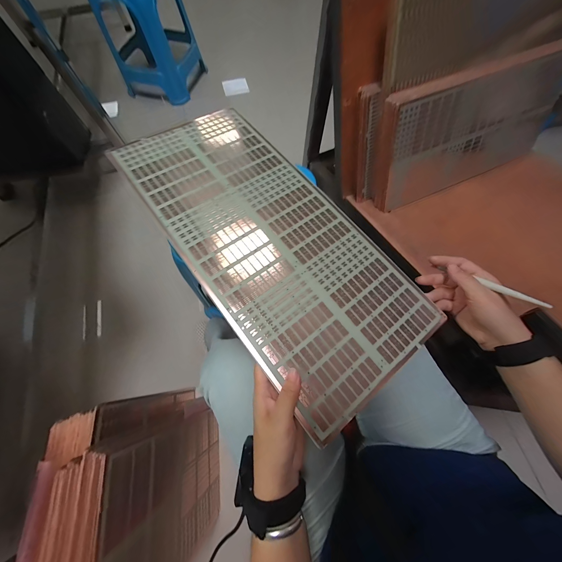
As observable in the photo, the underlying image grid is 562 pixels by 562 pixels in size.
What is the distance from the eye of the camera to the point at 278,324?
30.6 cm

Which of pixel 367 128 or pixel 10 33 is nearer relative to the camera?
pixel 367 128

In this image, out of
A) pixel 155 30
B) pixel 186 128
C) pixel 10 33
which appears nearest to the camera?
pixel 186 128

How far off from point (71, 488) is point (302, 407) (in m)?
0.323

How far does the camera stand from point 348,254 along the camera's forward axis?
0.356 m

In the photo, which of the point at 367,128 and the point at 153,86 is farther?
the point at 153,86

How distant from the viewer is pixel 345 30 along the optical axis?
0.451m

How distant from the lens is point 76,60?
1339 millimetres

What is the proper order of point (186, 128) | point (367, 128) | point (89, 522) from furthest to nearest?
point (367, 128)
point (186, 128)
point (89, 522)

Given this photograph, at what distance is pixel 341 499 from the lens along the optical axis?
358 millimetres

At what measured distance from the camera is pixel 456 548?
1.022ft

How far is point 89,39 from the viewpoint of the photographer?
4.359 feet

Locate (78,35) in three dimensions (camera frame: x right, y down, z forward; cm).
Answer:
(-109.5, -132.6, 128.7)

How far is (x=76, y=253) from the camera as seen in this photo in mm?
865

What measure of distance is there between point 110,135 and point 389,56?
38.84 inches

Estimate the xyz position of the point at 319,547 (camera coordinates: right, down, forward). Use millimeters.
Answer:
(52, 356, 319)

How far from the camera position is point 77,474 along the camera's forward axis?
316 millimetres

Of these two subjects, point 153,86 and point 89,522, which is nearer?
point 89,522

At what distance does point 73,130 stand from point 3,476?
1213mm

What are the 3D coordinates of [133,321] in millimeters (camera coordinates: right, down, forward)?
(-566, 155, 918)

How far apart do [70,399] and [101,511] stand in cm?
59.0

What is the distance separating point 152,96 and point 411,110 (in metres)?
1.361

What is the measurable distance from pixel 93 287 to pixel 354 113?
1.006m
